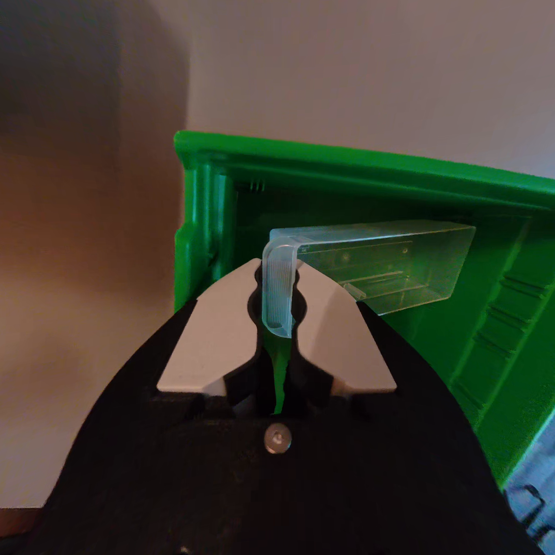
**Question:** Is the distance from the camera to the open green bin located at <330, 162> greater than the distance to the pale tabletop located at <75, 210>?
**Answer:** no

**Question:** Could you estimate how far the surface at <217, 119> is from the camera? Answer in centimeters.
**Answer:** 15.9

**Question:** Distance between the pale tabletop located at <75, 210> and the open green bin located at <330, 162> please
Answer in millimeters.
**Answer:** 188

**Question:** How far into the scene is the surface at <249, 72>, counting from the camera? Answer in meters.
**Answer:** 0.152

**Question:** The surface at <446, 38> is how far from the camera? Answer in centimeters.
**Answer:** 15.4

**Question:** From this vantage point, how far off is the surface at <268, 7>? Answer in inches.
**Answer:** 5.6

